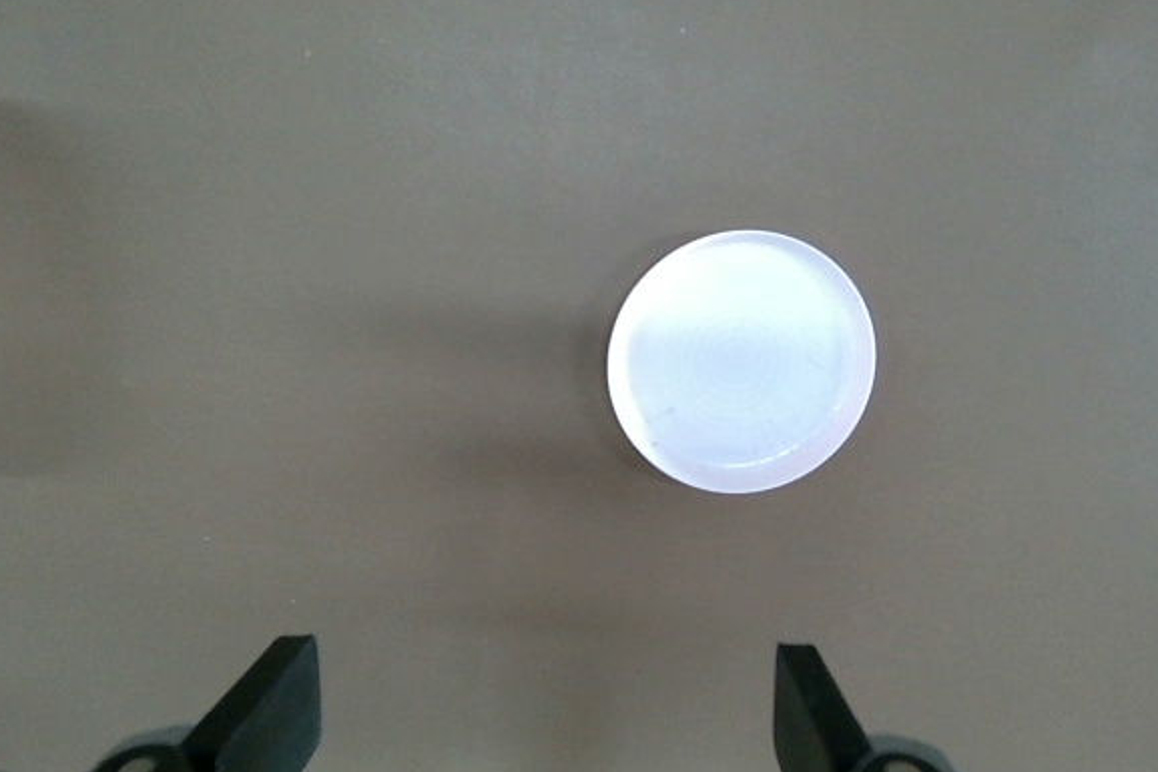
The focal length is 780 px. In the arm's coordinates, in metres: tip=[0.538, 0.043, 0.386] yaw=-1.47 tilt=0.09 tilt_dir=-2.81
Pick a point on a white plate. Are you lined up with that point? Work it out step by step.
White plate: at (745, 343)
Spot straight below the gripper: (572, 349)
Offset right in the image ≈ 0.121 m
Offset up in the image ≈ 0.004 m
Image right, in the arm's axes = (cos(yaw), sin(yaw)) = (cos(-1.47), sin(-1.47)) = (0.101, -0.995)
Image up, in the arm's axes = (-sin(yaw), cos(yaw)) = (0.995, 0.101)
Move = offset right × image right + offset up × image up = 0.121 × (0.101, -0.995) + 0.004 × (0.995, 0.101) = (0.016, -0.120) m
New position = tip + move = (0.538, 0.043) + (0.016, -0.120) = (0.554, -0.077) m
Length of the move = √(0.016² + (-0.120)²) = 0.121 m
Lined up (within 0.02 m)? 0.121 ≥ 0.02, so no
